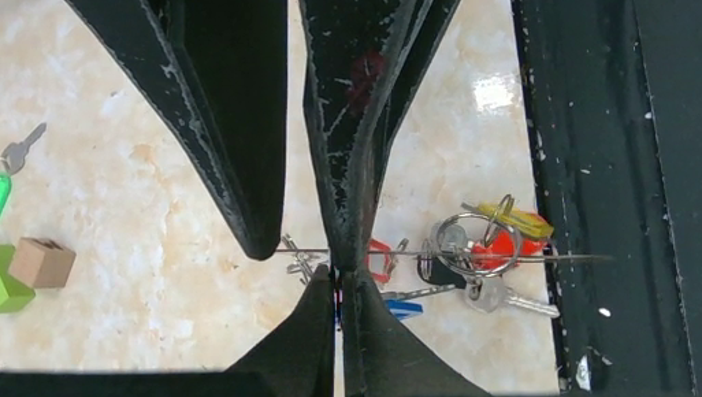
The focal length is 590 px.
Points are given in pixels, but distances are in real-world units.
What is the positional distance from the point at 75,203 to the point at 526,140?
340mm

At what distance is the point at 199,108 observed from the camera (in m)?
0.099

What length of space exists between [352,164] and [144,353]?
37.3 cm

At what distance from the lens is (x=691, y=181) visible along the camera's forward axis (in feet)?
1.018

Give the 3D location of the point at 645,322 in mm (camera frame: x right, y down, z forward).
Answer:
(156, 66, 313)

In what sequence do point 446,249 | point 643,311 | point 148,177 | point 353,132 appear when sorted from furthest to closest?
point 148,177
point 446,249
point 643,311
point 353,132

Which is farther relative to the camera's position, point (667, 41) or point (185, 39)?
point (667, 41)

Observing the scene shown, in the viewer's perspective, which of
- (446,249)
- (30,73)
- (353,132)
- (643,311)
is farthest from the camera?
(30,73)

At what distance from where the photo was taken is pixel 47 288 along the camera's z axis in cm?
44.1

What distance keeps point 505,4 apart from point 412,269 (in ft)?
0.558

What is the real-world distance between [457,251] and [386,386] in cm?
28.2

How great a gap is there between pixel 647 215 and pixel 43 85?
1.510 ft

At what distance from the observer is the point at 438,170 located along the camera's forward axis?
36.3cm

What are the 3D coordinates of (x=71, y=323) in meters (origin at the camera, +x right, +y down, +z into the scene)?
(-0.214, 0.096, 0.448)

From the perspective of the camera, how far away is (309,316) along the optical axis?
10.7 cm

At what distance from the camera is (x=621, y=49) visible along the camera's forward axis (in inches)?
13.04

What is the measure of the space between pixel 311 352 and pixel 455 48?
12.17 inches

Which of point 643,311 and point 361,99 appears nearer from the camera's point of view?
point 361,99

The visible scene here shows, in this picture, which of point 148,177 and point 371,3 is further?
point 148,177

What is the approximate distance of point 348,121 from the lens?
0.302 ft

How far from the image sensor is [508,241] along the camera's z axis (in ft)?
1.125

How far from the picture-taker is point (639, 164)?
32.3 cm

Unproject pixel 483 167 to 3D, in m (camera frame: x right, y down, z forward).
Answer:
(0.079, -0.018, 0.354)
